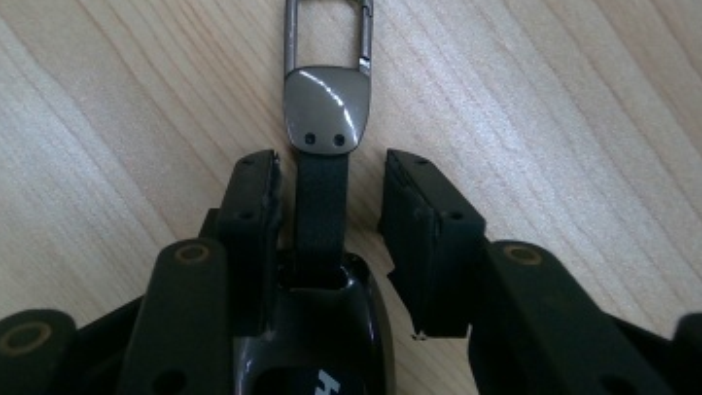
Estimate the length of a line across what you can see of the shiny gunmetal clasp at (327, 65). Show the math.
Real size ≈ 2.0 cm
Opposite edges: (284, 64), (369, 67)
Size in the image = √((369 - 284)² + (67 - 64)²) = 85 px
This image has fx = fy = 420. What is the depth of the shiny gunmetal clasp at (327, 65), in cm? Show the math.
Distance = focal length × real size / size in the image = 420 × 2.0 / 85 = 9.9 cm
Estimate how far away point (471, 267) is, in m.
0.07
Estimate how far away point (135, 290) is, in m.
0.11
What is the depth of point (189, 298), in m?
0.06
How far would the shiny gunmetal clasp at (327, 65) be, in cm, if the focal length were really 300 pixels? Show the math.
Distance = focal length × real size / size in the image = 300 × 2.0 / 85 = 7.1 cm
